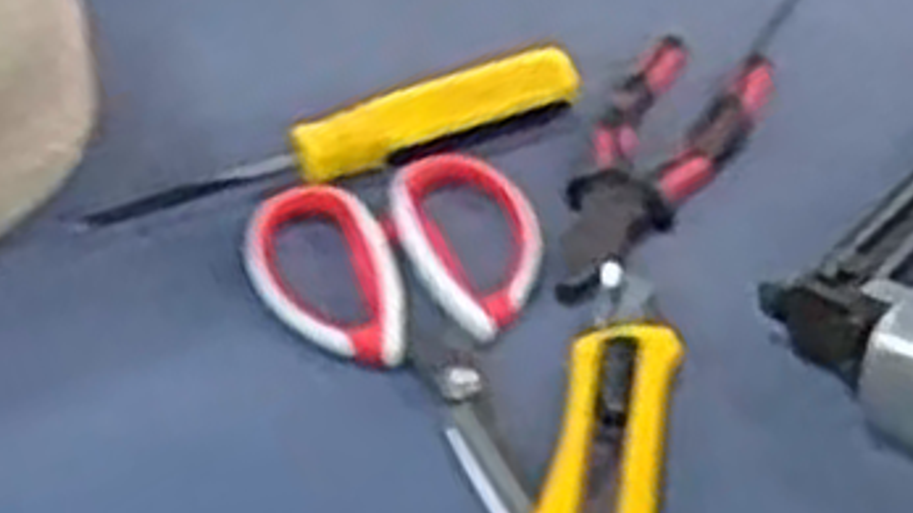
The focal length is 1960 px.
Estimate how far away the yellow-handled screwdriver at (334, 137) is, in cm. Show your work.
Edge pixels: (89, 226), (576, 64)
Physical size across the view ~ 19.8 cm
Size in pixels = sqrt((576 - 89)**2 + (226 - 64)**2) = 513 px
Depth = focal length * physical size / size in pixels = 1960 * 19.8 / 513 = 75.6 cm
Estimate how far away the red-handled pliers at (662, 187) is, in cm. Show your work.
Edge pixels: (557, 269), (773, 76)
Physical size across the view ~ 11.0 cm
Size in pixels = sqrt((773 - 557)**2 + (269 - 76)**2) = 290 px
Depth = focal length * physical size / size in pixels = 1960 * 11.0 / 290 = 74.3 cm
